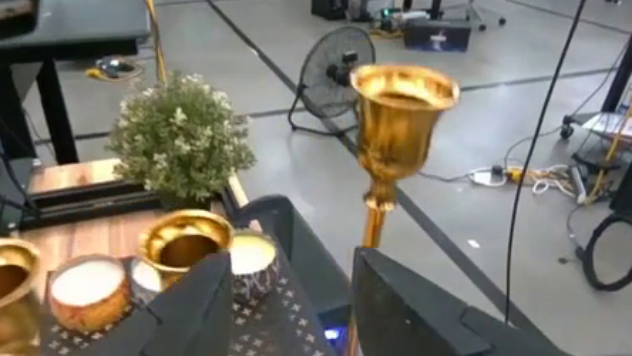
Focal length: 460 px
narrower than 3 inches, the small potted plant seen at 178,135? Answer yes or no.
no
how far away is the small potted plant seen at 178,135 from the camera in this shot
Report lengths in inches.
22.7 inches
